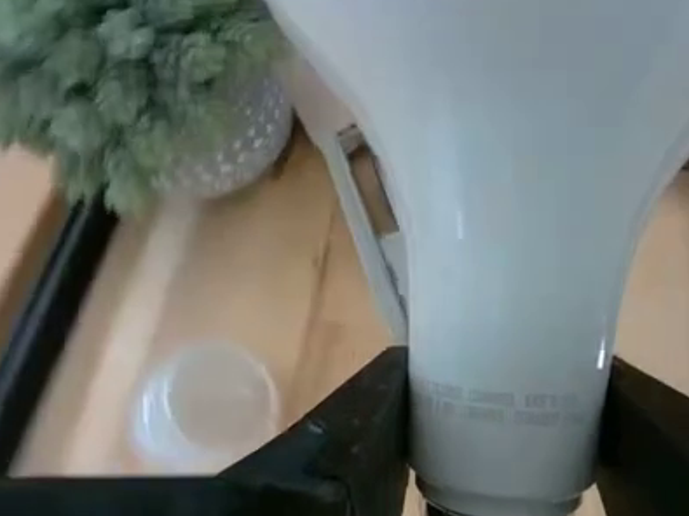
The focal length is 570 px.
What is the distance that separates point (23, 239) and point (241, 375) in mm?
229

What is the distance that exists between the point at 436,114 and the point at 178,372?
0.18 metres

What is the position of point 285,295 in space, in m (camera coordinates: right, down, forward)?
(-0.027, 0.018, 0.281)

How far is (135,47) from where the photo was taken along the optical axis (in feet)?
0.77

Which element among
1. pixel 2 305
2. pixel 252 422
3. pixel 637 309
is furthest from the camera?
pixel 2 305

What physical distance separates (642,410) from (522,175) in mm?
38

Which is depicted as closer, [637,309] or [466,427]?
[466,427]

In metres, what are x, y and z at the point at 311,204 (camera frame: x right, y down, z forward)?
(-0.016, -0.028, 0.303)

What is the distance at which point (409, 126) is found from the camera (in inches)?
3.05

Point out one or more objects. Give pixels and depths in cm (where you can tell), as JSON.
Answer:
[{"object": "clear plastic cup", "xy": [206, 401]}, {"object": "black frame rail", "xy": [27, 337], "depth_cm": 31.2}]

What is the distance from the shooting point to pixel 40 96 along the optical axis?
242 millimetres

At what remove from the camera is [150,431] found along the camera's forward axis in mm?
216

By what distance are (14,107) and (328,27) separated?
0.21m

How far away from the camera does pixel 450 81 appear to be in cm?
7.1

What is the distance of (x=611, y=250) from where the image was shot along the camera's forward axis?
0.244 ft

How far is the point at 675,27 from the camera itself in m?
0.06

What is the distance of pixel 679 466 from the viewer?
0.211 ft
